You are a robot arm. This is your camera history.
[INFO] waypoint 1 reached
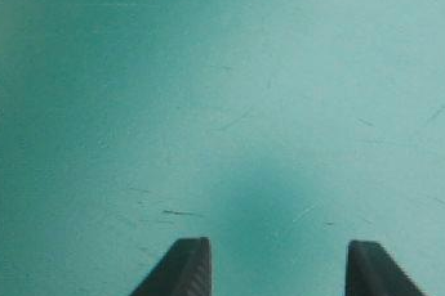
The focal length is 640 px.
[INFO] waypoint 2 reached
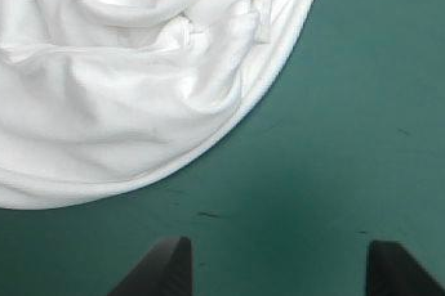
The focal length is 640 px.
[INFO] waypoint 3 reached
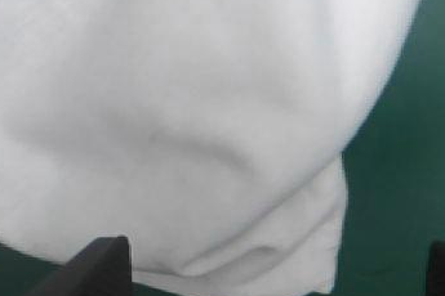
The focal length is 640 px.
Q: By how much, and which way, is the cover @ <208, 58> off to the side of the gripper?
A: 0.7 inches to the left
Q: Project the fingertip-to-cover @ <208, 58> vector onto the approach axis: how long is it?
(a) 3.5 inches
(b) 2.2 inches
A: (b) 2.2 inches
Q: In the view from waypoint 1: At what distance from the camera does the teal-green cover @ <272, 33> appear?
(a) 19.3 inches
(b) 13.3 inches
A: (b) 13.3 inches
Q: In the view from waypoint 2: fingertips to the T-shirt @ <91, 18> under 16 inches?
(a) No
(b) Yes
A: (b) Yes
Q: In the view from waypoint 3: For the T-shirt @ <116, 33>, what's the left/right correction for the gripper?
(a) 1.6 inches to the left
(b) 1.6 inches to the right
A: (a) 1.6 inches to the left
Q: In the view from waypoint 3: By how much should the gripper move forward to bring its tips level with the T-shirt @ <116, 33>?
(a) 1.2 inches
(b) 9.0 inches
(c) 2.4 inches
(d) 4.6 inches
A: (c) 2.4 inches
